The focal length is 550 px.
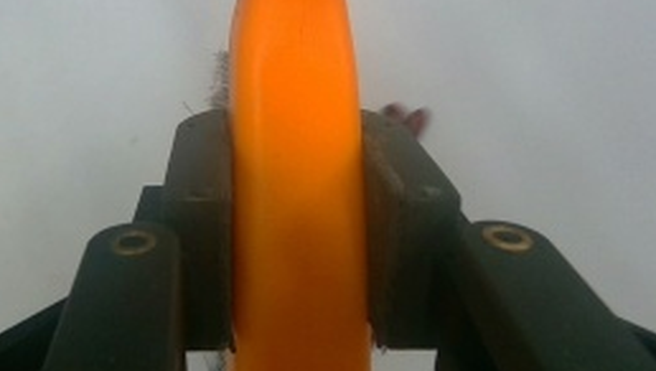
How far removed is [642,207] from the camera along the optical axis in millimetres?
195

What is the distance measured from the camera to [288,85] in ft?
0.249

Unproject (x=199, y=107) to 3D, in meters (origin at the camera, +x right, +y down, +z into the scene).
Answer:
(-0.048, -0.029, 0.201)

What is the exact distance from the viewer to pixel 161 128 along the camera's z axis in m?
0.199

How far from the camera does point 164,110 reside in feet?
0.659

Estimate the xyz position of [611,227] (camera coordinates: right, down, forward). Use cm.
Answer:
(9.0, 1.3, 19.3)

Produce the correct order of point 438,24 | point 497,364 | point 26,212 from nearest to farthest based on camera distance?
point 497,364, point 26,212, point 438,24

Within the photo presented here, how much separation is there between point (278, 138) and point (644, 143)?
6.60 inches

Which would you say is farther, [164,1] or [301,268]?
[164,1]

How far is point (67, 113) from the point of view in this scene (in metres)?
0.200

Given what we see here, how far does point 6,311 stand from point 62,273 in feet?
0.077

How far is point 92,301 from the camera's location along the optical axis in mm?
59

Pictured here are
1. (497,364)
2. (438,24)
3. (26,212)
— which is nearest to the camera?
(497,364)

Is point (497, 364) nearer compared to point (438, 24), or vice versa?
point (497, 364)

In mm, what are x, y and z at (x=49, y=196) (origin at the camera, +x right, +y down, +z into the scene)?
(-103, 4, 192)

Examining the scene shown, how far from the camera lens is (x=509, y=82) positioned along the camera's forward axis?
0.673 ft

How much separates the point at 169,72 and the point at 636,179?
16.6cm

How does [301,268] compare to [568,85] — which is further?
[568,85]

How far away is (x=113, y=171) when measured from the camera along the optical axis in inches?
7.67

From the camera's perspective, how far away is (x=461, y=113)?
0.663ft

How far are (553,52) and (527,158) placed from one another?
4.2 centimetres

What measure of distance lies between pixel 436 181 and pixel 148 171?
143 mm

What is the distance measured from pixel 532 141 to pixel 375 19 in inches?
2.79
